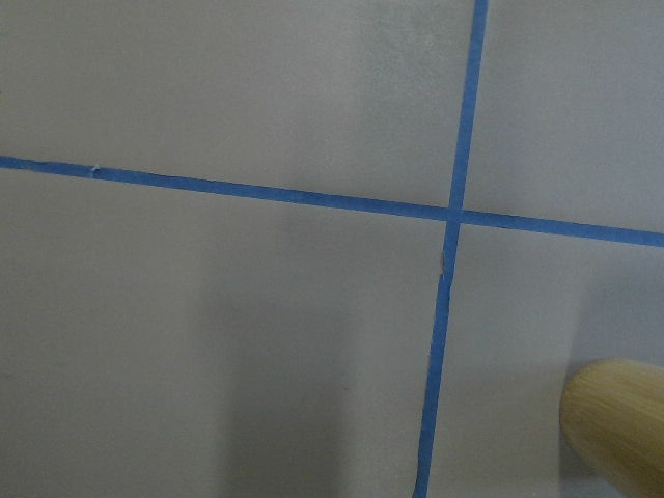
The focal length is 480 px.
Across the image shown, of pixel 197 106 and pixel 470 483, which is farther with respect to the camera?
pixel 197 106

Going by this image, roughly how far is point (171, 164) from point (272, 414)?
21.0 cm

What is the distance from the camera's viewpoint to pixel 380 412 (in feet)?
1.171

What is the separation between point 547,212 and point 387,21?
0.629ft

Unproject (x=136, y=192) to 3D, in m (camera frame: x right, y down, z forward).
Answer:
(-0.157, -0.044, 0.383)

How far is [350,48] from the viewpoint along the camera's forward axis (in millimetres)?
376

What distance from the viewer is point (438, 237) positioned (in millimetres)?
362

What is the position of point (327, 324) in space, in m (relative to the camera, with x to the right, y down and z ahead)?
(-0.005, 0.058, 0.364)

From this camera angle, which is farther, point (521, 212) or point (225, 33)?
point (225, 33)

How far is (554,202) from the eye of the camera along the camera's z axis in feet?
1.170

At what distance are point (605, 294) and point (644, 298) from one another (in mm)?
28

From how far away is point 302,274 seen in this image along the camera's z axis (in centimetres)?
36.8

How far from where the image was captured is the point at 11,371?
382 millimetres

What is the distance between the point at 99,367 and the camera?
1.234 feet

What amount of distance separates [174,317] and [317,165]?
163 millimetres

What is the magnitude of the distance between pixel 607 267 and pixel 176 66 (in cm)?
36.6

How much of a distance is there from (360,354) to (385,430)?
5.8 centimetres

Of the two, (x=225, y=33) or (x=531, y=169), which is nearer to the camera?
(x=531, y=169)

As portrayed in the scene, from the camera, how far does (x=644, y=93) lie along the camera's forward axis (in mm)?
357

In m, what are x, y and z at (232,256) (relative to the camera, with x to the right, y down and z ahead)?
(-0.078, 0.007, 0.373)

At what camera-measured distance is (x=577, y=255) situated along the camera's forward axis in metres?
0.353
